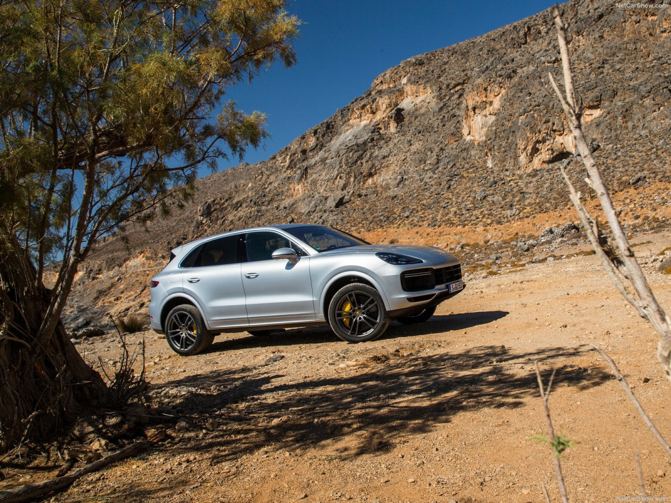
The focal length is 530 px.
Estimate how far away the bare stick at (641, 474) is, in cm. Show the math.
Edges: (635, 450), (644, 498)
Actual size ≈ 13.0 cm
Size in the image = √((644 − 635)² + (498 − 450)²) = 49 px
Distance from the camera = focal length × actual size ÷ size in the image = 530 × 13.0 ÷ 49 = 140.6 cm
